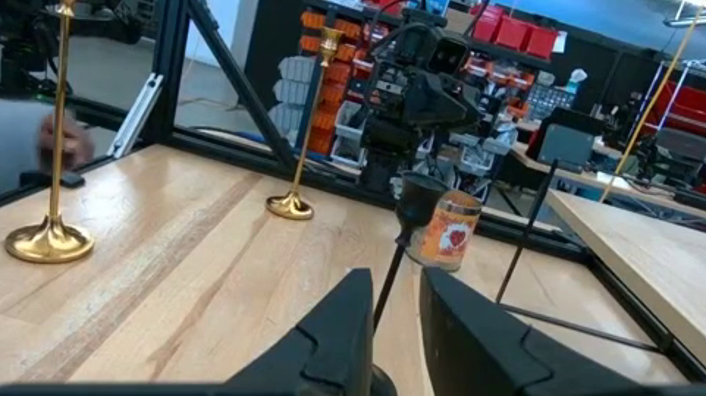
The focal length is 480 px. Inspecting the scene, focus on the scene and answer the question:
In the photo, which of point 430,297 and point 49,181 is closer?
point 430,297

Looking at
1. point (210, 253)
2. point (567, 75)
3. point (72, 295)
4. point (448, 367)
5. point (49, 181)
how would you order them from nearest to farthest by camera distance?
point (448, 367), point (72, 295), point (210, 253), point (49, 181), point (567, 75)

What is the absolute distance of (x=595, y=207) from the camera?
0.476m

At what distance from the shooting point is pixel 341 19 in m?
3.135

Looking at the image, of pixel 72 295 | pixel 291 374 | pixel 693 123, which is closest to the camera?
pixel 291 374

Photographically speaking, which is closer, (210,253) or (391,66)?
(210,253)

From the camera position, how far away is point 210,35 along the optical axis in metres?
0.726

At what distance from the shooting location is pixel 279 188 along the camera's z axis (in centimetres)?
72.7

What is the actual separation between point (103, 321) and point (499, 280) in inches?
18.22

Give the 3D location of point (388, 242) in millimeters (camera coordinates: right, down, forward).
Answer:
(48, 61, 639)

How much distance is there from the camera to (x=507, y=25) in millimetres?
2388

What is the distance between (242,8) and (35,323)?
5.177 m

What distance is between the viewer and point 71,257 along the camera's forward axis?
1.328ft

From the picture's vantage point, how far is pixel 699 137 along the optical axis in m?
3.237

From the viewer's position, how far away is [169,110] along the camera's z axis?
2.534 ft

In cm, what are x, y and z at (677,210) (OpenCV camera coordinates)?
(164.3, 6.3, 237.7)

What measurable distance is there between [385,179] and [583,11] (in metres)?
4.717

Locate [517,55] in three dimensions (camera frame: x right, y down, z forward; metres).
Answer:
(0.825, -0.718, 2.380)

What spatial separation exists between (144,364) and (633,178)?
112.39 inches

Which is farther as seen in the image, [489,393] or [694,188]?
[694,188]

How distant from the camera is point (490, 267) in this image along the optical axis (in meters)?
0.652

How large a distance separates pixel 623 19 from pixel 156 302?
5.254 meters

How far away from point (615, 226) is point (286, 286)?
0.308 meters
